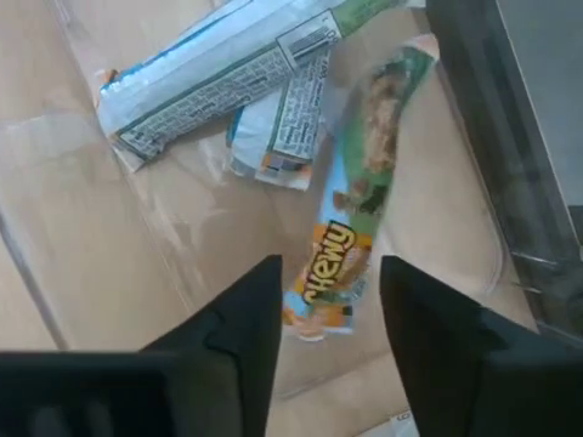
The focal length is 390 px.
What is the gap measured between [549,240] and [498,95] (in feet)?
0.257

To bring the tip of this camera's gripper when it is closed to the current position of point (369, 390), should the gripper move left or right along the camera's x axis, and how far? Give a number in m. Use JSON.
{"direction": "right", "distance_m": 0.028}

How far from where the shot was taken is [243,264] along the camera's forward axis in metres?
0.182

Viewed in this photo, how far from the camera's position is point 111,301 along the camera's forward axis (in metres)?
0.175

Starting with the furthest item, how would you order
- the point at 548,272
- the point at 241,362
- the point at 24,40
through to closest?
the point at 548,272 → the point at 24,40 → the point at 241,362

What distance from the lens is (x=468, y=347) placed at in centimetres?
6.2

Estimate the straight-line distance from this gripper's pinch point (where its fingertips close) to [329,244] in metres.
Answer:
0.045

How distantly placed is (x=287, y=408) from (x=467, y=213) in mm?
131

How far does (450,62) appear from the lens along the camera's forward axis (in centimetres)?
18.2

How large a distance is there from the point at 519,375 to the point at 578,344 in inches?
7.43

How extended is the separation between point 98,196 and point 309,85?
0.104 metres

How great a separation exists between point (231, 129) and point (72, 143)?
0.242 ft

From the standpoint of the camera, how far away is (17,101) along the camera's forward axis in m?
0.167

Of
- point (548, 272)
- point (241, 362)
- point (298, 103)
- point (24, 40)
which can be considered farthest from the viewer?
point (548, 272)

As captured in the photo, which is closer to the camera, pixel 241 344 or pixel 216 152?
pixel 241 344

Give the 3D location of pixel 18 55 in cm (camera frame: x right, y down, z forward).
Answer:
(-11.7, -7.0, 16.7)

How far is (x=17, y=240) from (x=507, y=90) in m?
0.230

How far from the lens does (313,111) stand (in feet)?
0.486

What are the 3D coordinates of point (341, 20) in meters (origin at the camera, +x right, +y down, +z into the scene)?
(0.017, -0.066, 0.131)

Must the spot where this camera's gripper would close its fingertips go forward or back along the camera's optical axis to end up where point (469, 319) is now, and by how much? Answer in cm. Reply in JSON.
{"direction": "back", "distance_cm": 3.8}

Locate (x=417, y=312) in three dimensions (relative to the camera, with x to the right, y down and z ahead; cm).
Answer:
(2.6, 1.9, 8.1)

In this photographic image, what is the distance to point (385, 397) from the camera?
194 millimetres

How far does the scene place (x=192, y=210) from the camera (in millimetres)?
177

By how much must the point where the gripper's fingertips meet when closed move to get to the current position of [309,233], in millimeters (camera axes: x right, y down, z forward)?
(-3, -11, 77)

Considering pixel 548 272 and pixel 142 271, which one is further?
pixel 548 272

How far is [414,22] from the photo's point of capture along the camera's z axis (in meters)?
0.185

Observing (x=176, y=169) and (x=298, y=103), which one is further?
(x=176, y=169)
